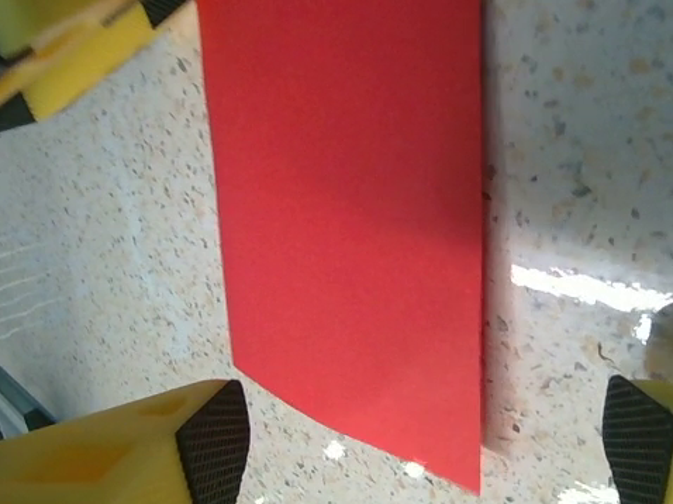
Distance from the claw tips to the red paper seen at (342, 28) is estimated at 0.080 m.
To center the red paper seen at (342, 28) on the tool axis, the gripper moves 0.018 m left and 0.053 m up.
